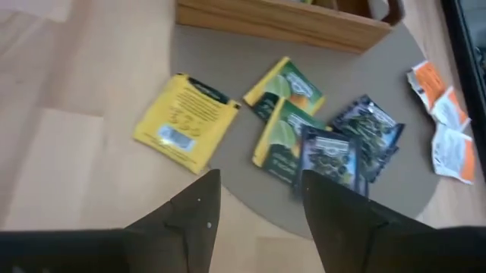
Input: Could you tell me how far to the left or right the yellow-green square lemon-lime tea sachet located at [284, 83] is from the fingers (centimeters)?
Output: right by 3.5 cm
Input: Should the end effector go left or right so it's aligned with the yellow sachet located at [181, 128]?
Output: left
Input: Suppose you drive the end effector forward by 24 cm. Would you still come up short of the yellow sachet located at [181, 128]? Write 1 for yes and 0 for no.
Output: 0
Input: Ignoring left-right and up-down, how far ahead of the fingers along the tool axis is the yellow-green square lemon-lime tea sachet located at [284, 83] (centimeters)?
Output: 16.7 cm
